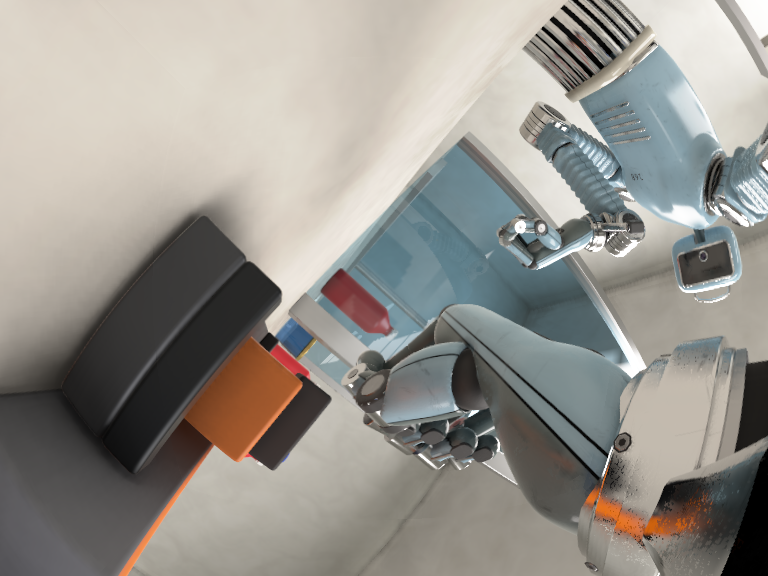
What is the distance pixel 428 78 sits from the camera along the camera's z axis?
14.1 cm

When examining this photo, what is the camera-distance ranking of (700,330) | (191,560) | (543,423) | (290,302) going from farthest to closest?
(191,560), (700,330), (290,302), (543,423)

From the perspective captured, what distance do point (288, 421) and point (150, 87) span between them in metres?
0.126

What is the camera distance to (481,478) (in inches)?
88.62

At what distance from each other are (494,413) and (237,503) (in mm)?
3075

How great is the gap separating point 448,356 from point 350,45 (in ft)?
0.359

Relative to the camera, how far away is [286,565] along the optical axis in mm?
1921

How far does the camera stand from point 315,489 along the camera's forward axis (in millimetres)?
2285

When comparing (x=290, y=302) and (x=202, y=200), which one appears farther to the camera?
(x=290, y=302)

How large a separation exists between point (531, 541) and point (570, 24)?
256.5cm

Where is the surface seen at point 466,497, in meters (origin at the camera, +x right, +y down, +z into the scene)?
(0.766, 1.946, 2.186)

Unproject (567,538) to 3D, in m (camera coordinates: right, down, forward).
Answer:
(1.199, 1.637, 1.156)

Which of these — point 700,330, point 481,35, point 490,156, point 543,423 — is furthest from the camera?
point 700,330

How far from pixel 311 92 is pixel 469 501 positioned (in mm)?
2972

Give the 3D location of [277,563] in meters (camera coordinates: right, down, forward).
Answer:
(-1.070, 2.768, 1.899)

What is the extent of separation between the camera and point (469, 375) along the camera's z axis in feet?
0.321

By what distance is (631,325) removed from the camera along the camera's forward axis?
2.003 meters

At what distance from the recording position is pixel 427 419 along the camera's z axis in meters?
0.111

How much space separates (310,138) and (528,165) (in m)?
2.762

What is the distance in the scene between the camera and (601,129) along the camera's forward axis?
17.34 inches

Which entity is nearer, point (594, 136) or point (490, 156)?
point (490, 156)

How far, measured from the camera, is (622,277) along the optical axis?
7.715 ft

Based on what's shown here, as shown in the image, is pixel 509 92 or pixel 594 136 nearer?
pixel 594 136
